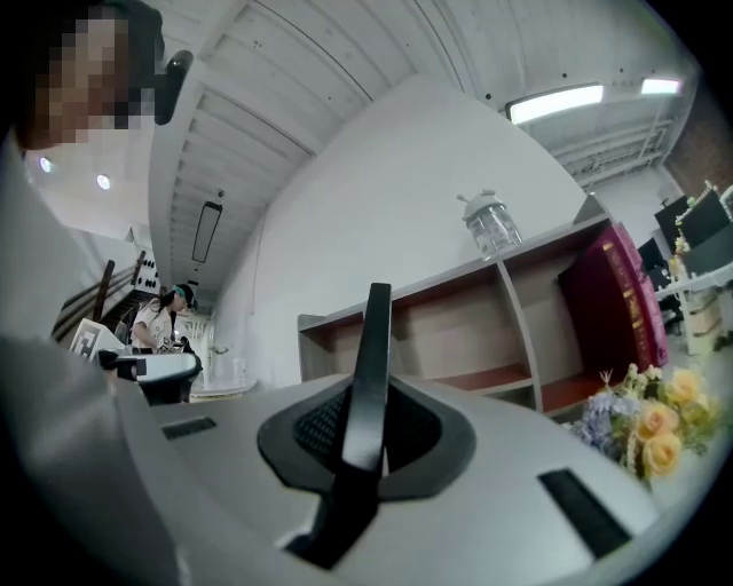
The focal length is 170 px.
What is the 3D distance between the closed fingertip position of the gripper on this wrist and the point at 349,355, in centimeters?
51.2

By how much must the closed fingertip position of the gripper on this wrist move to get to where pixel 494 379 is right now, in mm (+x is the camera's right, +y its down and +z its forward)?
(237, 115, 153)

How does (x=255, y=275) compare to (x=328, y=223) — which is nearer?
(x=328, y=223)

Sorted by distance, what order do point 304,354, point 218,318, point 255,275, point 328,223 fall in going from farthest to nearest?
point 218,318 > point 255,275 > point 328,223 > point 304,354

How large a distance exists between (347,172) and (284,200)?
90.6 cm

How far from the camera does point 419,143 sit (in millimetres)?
591

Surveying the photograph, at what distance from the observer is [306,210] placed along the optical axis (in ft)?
3.471

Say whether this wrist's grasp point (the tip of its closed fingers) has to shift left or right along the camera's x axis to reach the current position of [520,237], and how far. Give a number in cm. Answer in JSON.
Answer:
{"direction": "right", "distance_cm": 29.0}

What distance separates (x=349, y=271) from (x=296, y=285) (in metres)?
0.419

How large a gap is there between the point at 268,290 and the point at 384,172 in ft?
3.587

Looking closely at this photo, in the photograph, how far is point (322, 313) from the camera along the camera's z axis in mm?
731

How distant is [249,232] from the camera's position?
2138 mm

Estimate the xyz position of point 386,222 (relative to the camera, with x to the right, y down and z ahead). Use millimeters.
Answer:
(59, -245, 612)

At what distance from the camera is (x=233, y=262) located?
262.4cm

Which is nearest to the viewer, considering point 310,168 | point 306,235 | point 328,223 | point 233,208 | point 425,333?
point 425,333

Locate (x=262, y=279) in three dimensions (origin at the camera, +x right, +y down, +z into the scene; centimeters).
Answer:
(-89.7, -7.7, 130.3)

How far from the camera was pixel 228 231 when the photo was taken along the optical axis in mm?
2002

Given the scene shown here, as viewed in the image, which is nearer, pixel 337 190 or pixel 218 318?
pixel 337 190

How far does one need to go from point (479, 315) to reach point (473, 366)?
12.4 cm

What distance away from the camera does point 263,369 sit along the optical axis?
3.354 ft

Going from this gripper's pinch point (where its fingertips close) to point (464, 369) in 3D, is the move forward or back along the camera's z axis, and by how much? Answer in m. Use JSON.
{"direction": "forward", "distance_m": 0.260}

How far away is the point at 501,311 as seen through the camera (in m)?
0.342

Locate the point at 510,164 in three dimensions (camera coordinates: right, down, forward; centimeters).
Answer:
(42.2, -37.9, 36.7)

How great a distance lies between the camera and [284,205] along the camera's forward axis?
54.70 inches

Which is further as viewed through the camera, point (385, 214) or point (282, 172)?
point (282, 172)

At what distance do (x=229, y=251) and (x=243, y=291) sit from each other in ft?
4.330

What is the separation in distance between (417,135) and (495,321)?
80.8 cm
